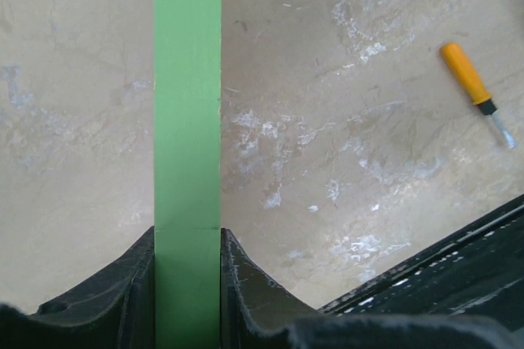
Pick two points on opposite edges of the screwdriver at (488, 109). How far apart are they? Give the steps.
Real span ≈ 13.8 cm
Edge pixels: (446, 44), (513, 147)
Apparent span = √((513 - 446)² + (147 - 44)²) = 123 px
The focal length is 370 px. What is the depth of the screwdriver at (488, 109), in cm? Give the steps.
Distance from the camera = focal length · real span / apparent span = 370 · 13.8 / 123 = 41.5 cm
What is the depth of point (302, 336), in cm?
3.5
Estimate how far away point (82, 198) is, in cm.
46.3
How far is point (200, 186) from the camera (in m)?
0.116
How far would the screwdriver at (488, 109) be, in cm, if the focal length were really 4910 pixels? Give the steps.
Distance from the camera = focal length · real span / apparent span = 4910 · 13.8 / 123 = 550.9 cm
